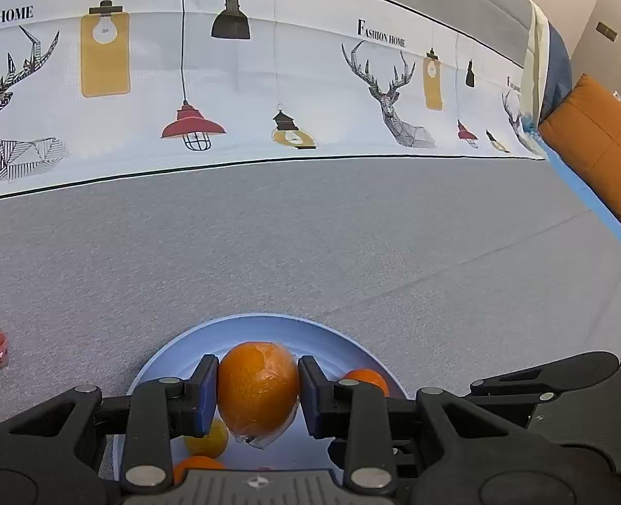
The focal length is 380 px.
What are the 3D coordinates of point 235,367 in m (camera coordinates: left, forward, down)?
(0.026, 0.131, 0.041)

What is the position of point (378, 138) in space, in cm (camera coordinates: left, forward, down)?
(-11.4, 60.0, -18.5)

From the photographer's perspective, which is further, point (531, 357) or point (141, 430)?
point (531, 357)

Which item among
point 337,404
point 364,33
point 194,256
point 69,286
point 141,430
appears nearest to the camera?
point 141,430

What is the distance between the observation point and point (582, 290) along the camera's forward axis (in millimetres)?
533

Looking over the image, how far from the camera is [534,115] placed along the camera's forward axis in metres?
1.111

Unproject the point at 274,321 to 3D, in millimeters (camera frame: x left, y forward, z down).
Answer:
(25, 266, 48)

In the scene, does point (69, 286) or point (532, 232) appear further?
point (532, 232)

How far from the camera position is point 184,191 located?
1.196ft

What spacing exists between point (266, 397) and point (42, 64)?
1.439 feet

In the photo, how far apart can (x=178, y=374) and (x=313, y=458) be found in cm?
10.3

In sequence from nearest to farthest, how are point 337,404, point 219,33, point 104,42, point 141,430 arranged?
point 141,430, point 337,404, point 104,42, point 219,33

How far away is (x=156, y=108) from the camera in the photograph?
40.9cm

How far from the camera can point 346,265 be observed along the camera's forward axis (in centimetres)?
37.0

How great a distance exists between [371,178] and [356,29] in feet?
0.924

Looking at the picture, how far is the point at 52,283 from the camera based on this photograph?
0.242 meters

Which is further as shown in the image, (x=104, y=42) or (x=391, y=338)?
(x=104, y=42)

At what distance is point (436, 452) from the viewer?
0.072 meters

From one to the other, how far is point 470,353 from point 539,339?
0.136m

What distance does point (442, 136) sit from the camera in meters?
0.726

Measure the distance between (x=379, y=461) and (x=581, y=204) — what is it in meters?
1.159

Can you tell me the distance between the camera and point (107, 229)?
0.297 m

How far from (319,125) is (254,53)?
141 millimetres
